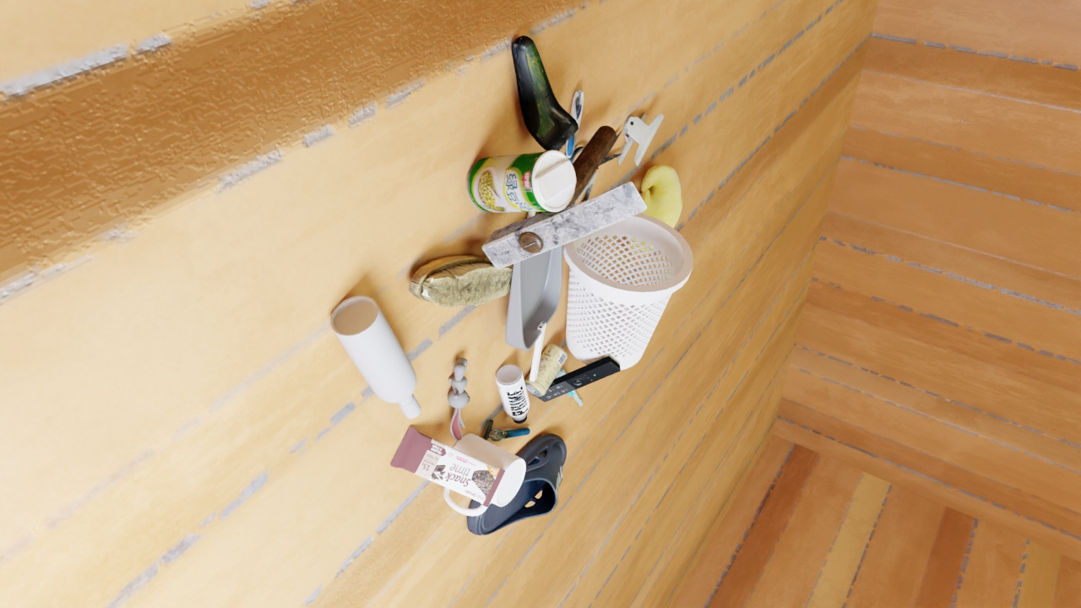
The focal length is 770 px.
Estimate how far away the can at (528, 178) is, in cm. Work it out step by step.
Edge pixels: (468, 182), (576, 181)
Actual span across the line of sight: about 12.5 cm
Span in pixels = sqrt((576 - 468)^2 + (182 - 181)^2) = 108 px
Depth = focal length * actual span / span in pixels = 770 * 12.5 / 108 = 89.1 cm
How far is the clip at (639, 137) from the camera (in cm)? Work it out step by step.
Edge pixels: (662, 114), (635, 166)
Actual span across the line of sight: about 9.5 cm
Span in pixels = sqrt((662 - 635)^2 + (166 - 114)^2) = 59 px
Depth = focal length * actual span / span in pixels = 770 * 9.5 / 59 = 124.0 cm
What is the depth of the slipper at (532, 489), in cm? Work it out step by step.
Edge pixels: (555, 435), (478, 535)
Actual span across the line of sight: about 21.3 cm
Span in pixels = sqrt((555 - 478)^2 + (535 - 435)^2) = 126 px
Depth = focal length * actual span / span in pixels = 770 * 21.3 / 126 = 130.2 cm
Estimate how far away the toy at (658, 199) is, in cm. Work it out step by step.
Edge pixels: (660, 164), (667, 226)
Actual span across the line of sight: about 11.2 cm
Span in pixels = sqrt((667 - 660)^2 + (226 - 164)^2) = 62 px
Depth = focal length * actual span / span in pixels = 770 * 11.2 / 62 = 139.1 cm
